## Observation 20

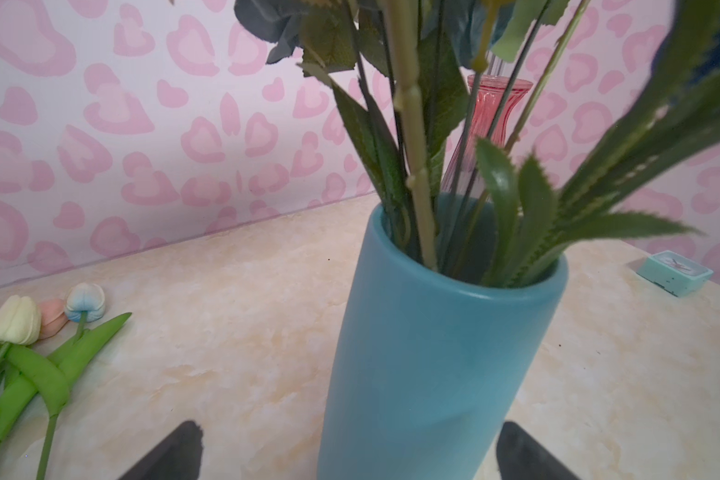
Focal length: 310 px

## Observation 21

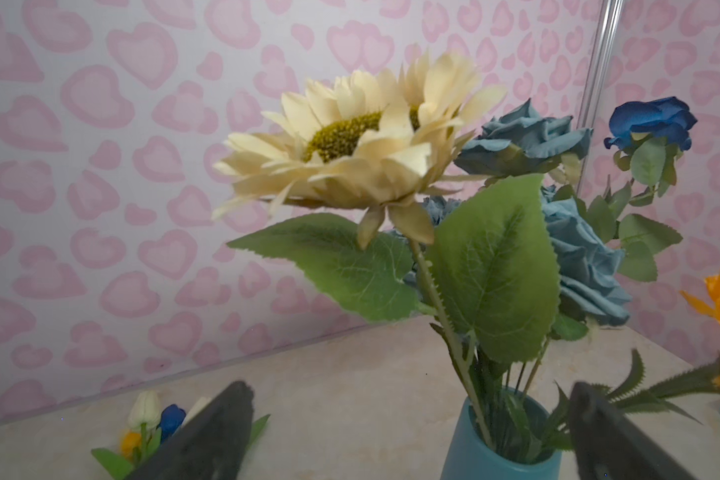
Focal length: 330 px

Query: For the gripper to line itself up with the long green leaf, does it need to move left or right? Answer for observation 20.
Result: right
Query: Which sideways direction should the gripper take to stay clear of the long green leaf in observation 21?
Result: left
